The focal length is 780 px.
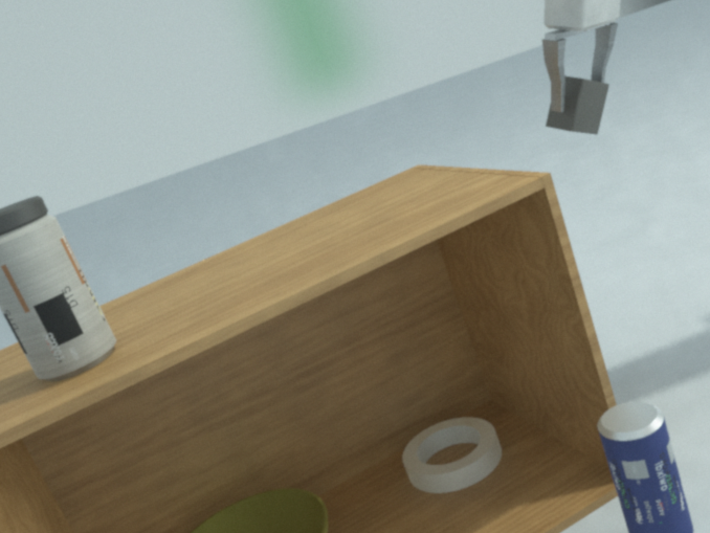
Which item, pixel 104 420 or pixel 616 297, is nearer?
pixel 104 420

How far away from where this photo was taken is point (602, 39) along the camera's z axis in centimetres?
78.9

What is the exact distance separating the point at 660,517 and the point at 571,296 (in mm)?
201

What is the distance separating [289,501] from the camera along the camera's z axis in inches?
34.01

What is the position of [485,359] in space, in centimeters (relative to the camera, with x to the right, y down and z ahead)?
(16.0, 11.4, 95.6)

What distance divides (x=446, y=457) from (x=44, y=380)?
47.2 cm

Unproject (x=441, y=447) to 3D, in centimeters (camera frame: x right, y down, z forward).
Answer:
(10.3, 21.6, 92.8)

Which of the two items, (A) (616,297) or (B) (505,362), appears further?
(A) (616,297)

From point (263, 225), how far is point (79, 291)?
6.724ft

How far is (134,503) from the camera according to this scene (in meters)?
0.850

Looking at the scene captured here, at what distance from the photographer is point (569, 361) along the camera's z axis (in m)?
0.764

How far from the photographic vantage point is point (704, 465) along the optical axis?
0.751 m

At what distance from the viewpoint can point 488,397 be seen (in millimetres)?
995

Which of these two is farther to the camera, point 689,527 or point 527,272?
point 527,272

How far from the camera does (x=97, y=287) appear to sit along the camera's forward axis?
8.713 ft

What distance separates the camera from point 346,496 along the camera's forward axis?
2.972 ft

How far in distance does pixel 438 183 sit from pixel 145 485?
45.2 centimetres
